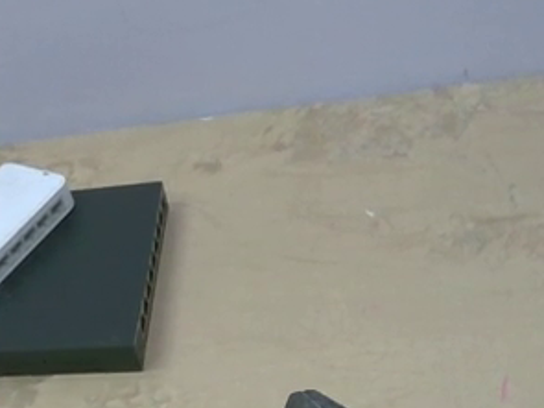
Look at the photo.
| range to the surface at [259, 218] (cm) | 58.1 |
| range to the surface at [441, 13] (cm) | 64.6 |
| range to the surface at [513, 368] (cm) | 46.1 |
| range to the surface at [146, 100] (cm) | 68.7 |
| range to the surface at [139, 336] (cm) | 47.7 |
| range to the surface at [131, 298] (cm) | 49.9 |
